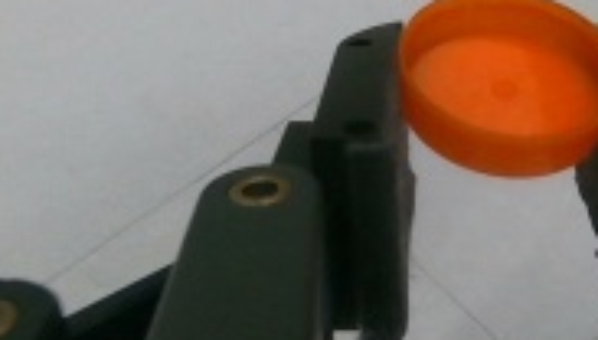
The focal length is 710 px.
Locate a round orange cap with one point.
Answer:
(508, 83)

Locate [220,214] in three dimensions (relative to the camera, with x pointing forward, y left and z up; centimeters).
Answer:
(7.8, 0.8, -0.5)

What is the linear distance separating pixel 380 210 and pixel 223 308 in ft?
0.080

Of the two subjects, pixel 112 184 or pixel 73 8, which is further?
pixel 73 8

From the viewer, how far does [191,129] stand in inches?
7.41

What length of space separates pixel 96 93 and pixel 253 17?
4.6cm

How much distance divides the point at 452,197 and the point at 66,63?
0.109m

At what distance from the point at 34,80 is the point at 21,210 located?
4.0cm

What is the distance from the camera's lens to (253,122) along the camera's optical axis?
187 mm

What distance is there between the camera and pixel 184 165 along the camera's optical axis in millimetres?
182

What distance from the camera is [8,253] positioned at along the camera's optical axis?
174mm

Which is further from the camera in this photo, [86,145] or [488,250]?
[86,145]

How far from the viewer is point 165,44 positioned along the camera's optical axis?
20.5cm

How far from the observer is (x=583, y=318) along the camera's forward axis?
0.486ft

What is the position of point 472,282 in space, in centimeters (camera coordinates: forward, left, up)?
(15.6, -3.9, -2.5)

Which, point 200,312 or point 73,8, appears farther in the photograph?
point 73,8

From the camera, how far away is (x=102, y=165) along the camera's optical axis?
18.5cm

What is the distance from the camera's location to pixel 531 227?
162 mm
